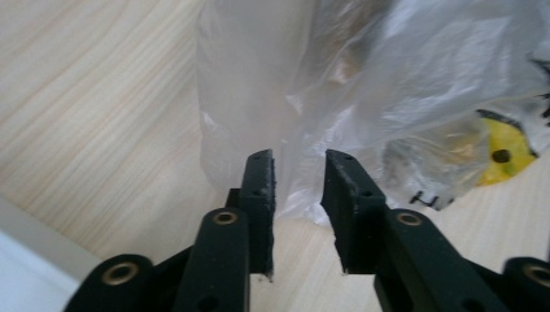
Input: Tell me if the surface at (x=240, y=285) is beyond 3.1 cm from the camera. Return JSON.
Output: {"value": true}
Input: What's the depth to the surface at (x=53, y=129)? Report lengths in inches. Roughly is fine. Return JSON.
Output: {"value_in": 7}
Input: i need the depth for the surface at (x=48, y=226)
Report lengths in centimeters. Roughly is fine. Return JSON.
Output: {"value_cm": 17}
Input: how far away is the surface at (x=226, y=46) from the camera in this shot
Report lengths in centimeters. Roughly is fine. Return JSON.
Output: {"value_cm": 22}
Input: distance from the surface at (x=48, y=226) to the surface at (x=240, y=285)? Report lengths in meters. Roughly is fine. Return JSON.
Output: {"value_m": 0.17}
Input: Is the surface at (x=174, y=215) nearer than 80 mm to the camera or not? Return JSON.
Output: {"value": false}
